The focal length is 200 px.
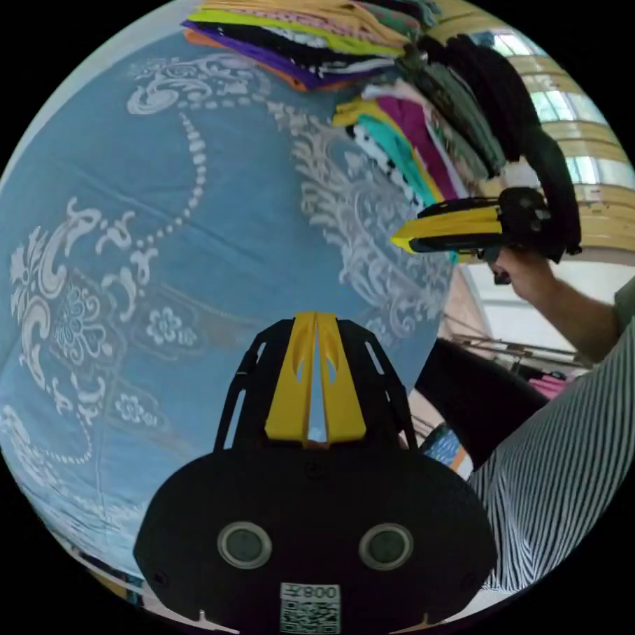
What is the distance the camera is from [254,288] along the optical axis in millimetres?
259

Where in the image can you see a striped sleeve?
(572,455)

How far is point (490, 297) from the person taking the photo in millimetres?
1898

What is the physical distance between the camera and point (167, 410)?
0.697ft

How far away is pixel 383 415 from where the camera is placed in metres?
0.065

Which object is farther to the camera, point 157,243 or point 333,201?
point 333,201

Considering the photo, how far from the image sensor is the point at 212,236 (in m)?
0.226

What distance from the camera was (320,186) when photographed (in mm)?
285

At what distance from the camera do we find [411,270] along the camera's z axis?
393mm

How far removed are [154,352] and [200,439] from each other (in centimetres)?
14.9

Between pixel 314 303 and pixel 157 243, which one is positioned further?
pixel 314 303

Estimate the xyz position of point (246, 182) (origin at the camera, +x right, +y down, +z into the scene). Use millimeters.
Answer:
(-102, -195, 234)

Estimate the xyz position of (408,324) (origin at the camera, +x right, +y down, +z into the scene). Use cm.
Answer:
(19.8, 1.4, 39.9)

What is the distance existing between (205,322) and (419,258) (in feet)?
1.446

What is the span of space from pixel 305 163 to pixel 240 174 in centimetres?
11.1

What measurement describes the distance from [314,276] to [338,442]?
25.9 centimetres

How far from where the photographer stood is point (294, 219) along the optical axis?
0.895ft
